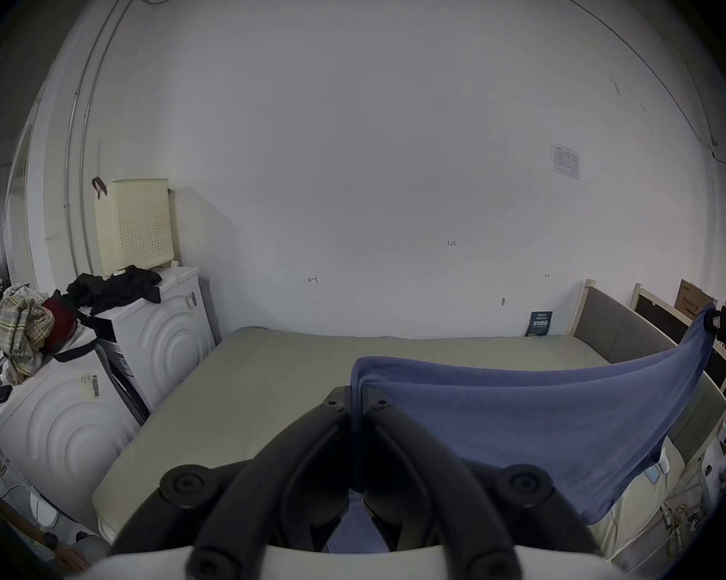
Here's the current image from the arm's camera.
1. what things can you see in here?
there's a bed, a blue cloth, black gripper fingers, two white appliances with clothes on top, a cream pegboard-like panel and a paper on the wall.
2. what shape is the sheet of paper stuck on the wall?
rectangular
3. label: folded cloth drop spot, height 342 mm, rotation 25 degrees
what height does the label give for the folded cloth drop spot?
the label gives a height of 342 mm.
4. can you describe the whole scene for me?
it's a room with a big plain pale wall and a bed pushed up against it. a cloth is being held stretched out over the bed, with a black gripper in the foreground. white machines with clothes piled on them stand off to the left.
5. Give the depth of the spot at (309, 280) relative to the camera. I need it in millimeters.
Approx. 1120 mm.
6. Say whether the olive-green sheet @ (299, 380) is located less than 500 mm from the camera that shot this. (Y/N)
N.
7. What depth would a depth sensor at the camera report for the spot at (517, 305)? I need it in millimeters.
Approx. 1110 mm.
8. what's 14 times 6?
84
